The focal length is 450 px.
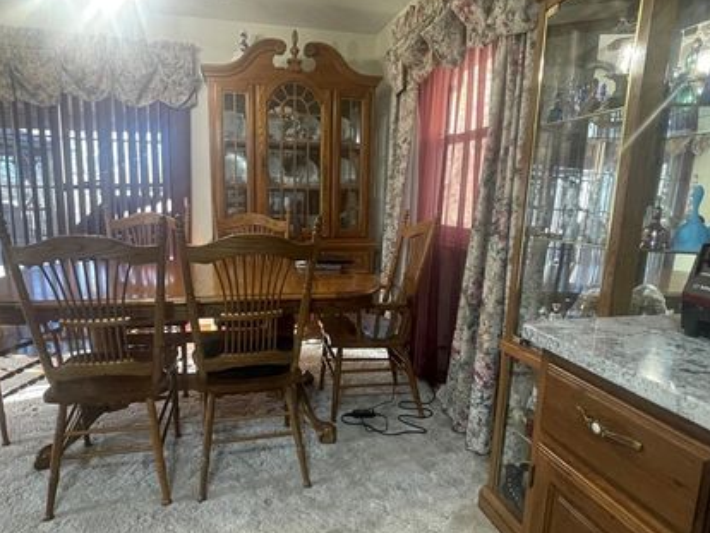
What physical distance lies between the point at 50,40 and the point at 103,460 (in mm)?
2838

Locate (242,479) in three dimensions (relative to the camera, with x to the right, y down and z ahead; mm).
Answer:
(-473, 883, 1834)

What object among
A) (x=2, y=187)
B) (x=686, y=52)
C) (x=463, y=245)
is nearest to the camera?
(x=686, y=52)

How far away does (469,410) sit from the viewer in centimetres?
222

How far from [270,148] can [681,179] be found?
256 centimetres

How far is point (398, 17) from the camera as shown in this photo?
3.21 m

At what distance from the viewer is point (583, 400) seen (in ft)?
2.79

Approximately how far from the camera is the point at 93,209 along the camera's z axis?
10.9 ft

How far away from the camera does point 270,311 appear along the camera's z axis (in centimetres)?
175

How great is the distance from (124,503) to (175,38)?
315 cm

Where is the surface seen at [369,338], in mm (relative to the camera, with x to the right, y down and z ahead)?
(63, 377, 2360)

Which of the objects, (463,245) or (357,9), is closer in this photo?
(463,245)

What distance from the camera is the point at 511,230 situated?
6.16 feet

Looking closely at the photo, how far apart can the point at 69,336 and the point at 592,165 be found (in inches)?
78.6

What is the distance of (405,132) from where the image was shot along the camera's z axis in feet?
10.1

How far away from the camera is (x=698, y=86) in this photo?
4.33 feet

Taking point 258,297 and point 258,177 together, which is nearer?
point 258,297

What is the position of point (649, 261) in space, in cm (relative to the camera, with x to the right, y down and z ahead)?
(84, -1, 138)

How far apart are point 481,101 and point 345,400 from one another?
1757 mm

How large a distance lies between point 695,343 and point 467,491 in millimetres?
1200

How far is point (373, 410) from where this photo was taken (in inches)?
96.0

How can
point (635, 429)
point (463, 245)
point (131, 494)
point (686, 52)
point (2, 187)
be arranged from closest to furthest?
point (635, 429) → point (686, 52) → point (131, 494) → point (463, 245) → point (2, 187)

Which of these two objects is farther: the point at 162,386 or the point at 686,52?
the point at 162,386
